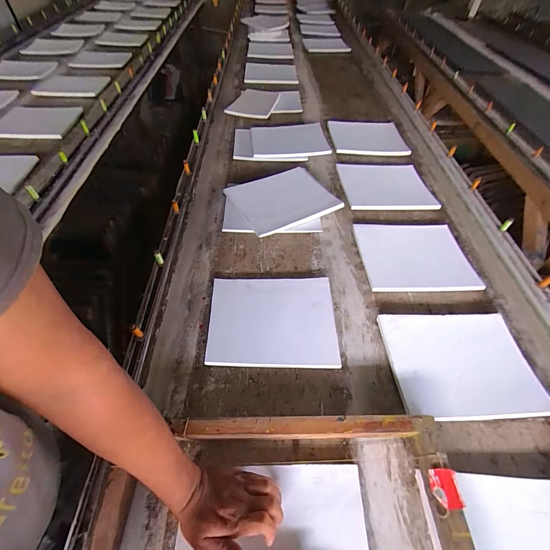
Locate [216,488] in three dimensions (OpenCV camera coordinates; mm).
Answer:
(-84, 306, 426)

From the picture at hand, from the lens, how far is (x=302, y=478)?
0.470 meters

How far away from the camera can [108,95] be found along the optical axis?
3.928ft

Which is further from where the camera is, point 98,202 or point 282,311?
point 98,202

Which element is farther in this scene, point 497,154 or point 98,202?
point 98,202

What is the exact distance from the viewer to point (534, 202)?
1.043 m

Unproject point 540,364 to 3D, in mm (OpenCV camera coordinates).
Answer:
(536, 181, 602)

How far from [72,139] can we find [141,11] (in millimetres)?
1233

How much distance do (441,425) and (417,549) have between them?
0.184 meters

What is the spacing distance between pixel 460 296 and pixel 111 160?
1.661m

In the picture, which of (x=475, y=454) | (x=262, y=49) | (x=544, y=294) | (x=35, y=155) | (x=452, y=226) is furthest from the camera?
(x=262, y=49)

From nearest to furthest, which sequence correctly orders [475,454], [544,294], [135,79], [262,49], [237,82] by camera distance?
[475,454], [544,294], [135,79], [237,82], [262,49]

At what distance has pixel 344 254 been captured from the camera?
2.535 ft

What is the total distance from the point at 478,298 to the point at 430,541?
0.491 metres

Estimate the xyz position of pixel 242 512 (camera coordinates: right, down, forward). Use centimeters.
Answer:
(-4.4, 31.8, 39.9)

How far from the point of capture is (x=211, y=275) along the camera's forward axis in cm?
71.8

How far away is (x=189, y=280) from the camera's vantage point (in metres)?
0.708

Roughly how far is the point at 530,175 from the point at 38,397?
1470mm

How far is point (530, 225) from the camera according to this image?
107.1cm

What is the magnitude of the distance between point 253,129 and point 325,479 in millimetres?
1091

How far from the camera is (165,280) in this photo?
684mm

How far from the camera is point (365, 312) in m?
0.668

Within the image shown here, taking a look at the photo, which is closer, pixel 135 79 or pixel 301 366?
pixel 301 366
